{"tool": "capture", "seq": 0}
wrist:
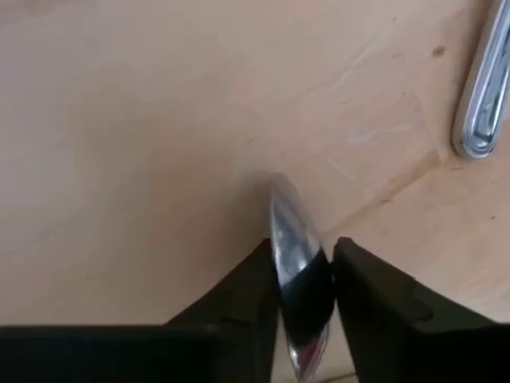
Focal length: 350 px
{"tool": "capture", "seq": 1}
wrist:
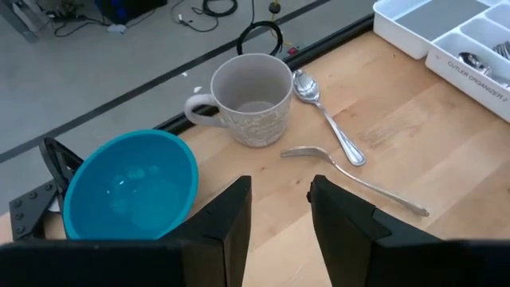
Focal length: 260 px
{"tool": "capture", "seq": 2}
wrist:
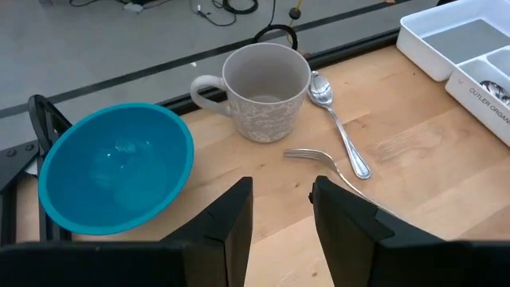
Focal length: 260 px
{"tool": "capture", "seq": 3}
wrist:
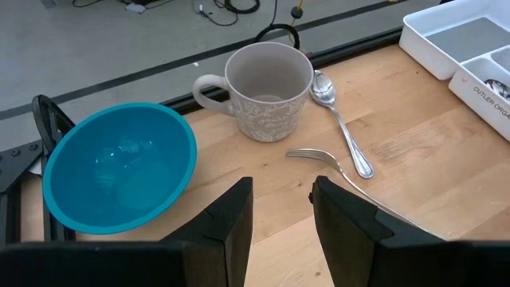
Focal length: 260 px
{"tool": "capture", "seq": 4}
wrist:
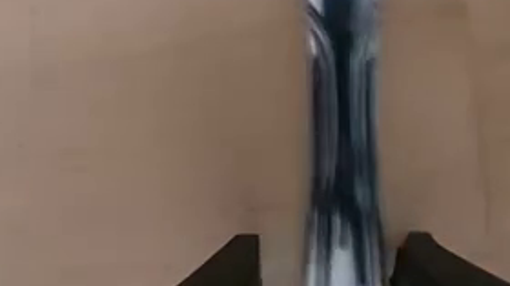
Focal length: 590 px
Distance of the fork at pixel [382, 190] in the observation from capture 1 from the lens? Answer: 12.8 inches.
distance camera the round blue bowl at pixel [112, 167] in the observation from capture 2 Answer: 12.3 inches.
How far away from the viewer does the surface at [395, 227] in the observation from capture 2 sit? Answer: 2.5 inches.
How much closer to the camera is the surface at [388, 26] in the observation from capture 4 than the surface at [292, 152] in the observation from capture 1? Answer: 10.6 inches.
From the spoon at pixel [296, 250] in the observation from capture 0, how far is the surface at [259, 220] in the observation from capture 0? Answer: 0.9 inches.
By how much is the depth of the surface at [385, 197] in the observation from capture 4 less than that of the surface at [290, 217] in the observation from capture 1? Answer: 8.5 inches.
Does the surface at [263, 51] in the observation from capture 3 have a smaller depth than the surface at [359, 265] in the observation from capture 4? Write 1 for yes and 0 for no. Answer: 0
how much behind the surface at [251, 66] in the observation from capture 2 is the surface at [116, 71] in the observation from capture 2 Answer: 51.2 inches.
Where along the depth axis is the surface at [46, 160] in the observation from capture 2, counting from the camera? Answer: 10.3 inches.
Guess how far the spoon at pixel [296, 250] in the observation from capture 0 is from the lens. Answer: 3.5 inches.
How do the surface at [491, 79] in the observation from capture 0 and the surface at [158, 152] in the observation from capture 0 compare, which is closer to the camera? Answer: The surface at [158, 152] in the observation from capture 0.
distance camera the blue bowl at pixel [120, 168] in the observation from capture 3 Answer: 12.4 inches.
